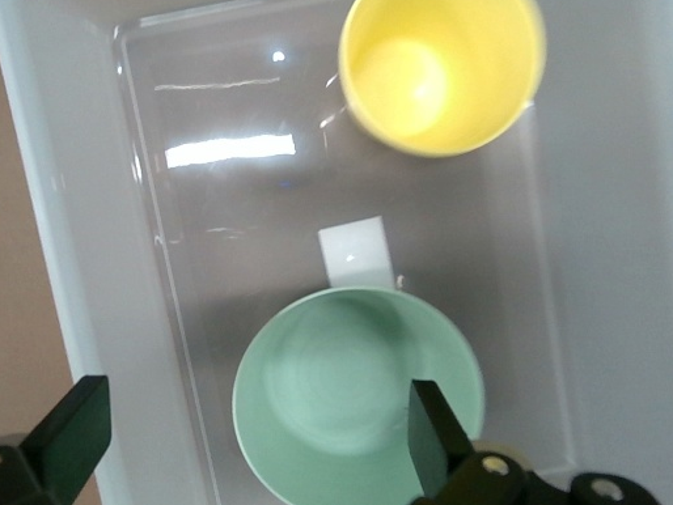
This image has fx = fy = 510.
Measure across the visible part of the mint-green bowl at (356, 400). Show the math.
Real span ≈ 12.2 cm
Edge pixels: (281, 500), (428, 304)
Apparent span = sqrt((428 - 281)^2 + (500 - 304)^2) = 245 px
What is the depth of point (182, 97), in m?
0.279
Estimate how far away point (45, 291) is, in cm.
28.7
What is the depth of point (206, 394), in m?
0.293
